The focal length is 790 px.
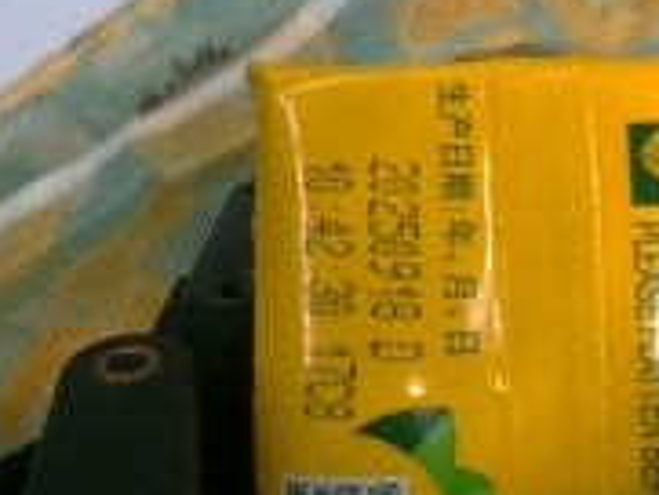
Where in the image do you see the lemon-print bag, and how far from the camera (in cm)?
(63,238), 17.4 cm

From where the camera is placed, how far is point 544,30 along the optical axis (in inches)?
7.33

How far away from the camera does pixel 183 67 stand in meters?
0.185

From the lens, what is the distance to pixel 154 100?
0.606ft

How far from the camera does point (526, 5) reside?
0.603ft

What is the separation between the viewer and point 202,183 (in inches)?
7.14

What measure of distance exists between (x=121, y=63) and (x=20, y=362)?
91mm

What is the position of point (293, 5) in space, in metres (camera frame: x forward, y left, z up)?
(0.182, 0.008, 0.057)

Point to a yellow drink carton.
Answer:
(493, 307)

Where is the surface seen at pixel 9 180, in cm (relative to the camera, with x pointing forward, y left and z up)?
(18.2, 7.2, 1.6)

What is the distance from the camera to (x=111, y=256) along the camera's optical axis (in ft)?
0.629

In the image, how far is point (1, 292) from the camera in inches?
7.17

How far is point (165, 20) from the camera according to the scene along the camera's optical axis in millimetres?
183

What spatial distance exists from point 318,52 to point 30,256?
76 mm
